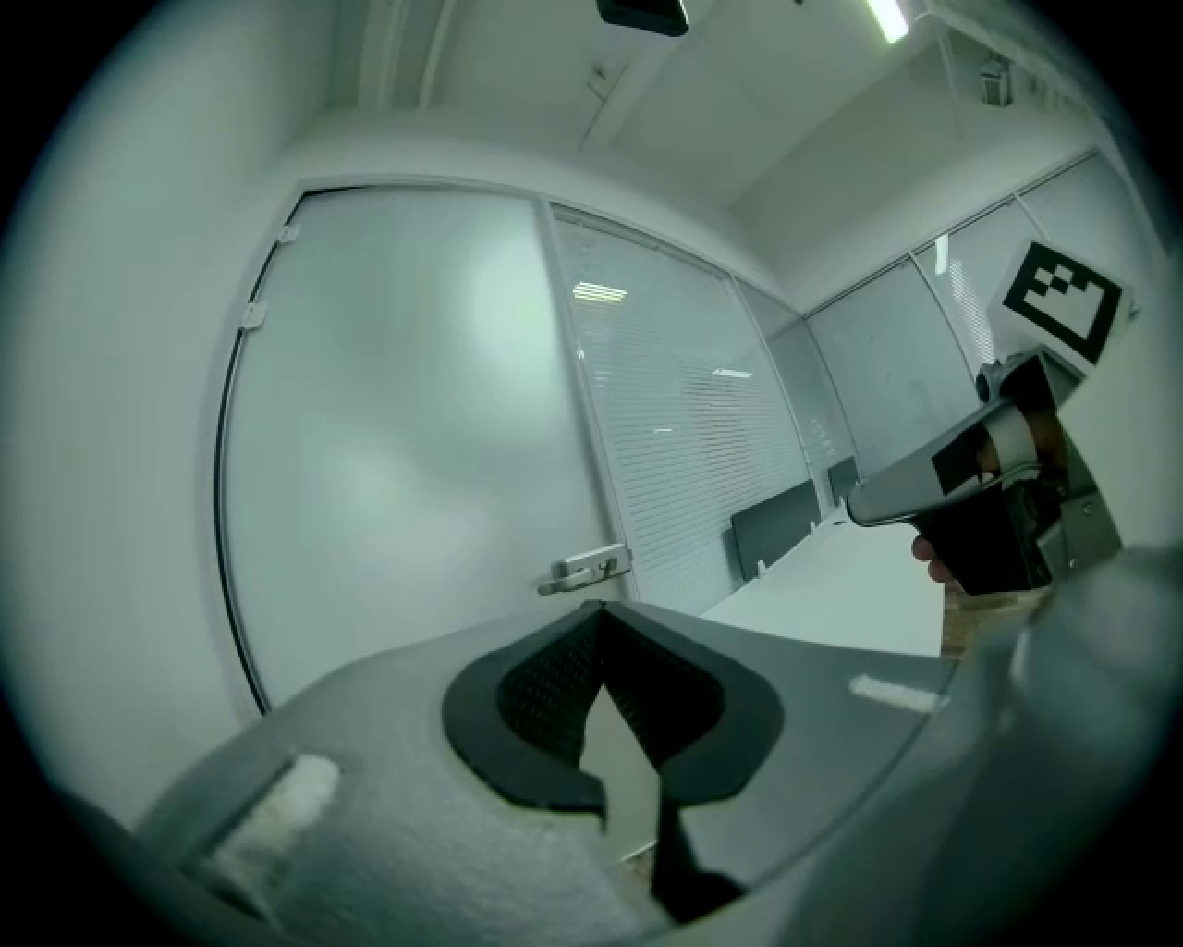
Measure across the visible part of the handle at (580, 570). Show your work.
Real span ≈ 21.8 cm
Edges: (541, 583), (629, 555)
Span in the image = √((629 − 541)² + (583 − 555)²) = 92 px
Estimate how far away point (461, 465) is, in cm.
54.9
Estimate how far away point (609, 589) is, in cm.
65.3
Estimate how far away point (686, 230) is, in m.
1.355
